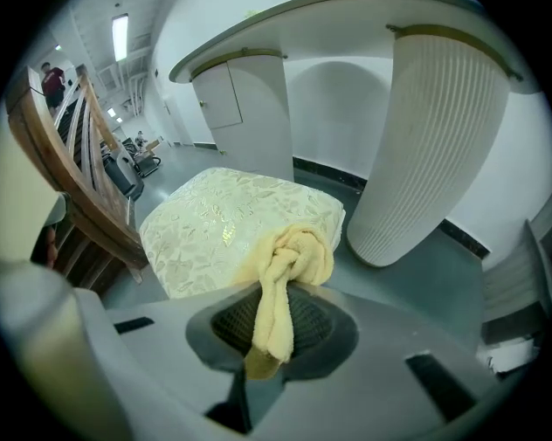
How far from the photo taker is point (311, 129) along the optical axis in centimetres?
71.7

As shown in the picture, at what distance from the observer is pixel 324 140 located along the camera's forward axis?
0.71 meters

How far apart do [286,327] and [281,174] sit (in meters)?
0.66

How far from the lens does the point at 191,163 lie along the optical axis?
1.54 meters

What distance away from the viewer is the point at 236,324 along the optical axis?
0.07 m

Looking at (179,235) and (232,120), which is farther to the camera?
(232,120)

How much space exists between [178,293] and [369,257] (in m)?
0.60

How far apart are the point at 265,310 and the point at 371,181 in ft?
1.59

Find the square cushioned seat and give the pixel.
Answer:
(224, 218)

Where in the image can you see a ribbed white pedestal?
(432, 145)

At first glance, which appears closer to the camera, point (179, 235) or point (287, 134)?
point (179, 235)

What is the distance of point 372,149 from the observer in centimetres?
56.4

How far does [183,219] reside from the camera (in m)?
0.18

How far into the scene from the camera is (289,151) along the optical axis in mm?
619

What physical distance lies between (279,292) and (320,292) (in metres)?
0.03

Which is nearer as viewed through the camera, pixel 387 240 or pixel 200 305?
pixel 200 305

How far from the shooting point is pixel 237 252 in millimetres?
138

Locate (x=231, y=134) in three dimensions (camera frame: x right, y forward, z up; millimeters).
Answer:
(-173, 445, 337)

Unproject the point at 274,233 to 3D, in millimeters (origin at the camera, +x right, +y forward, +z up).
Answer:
(-1, 105, -11)
